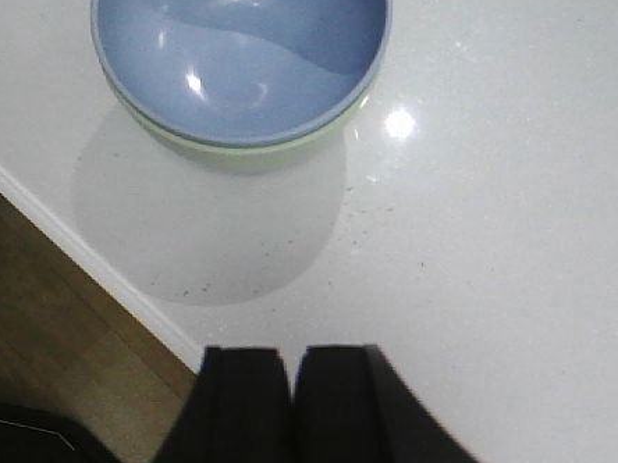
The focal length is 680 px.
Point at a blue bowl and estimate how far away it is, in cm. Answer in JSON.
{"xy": [242, 6], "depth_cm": 36.7}
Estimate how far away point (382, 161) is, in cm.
36.0
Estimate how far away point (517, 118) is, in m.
0.372
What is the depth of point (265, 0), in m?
0.366
